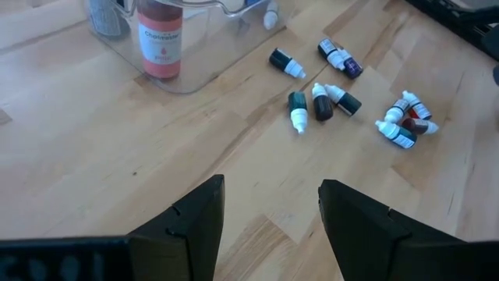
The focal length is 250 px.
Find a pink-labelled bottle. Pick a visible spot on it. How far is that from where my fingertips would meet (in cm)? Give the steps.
Where the fingertips would meet: at (275, 187), depth ≈ 11.0 cm
Pink-labelled bottle: at (160, 16), depth ≈ 19.6 cm
Forward = object depth - fingertip depth = 19.6 - 11.0 = 8.6 cm
Right of the fingertips ≈ -8.2 cm
Down from the fingertips ≈ -11.8 cm
Distance = sqrt(forward^2 + right^2 + down^2) = sqrt(8.6^2 + (-8.2)^2 + (-11.8)^2) = 16.7 cm
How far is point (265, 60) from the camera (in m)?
0.313
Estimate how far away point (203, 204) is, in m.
0.075
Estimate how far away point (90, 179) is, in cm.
19.4
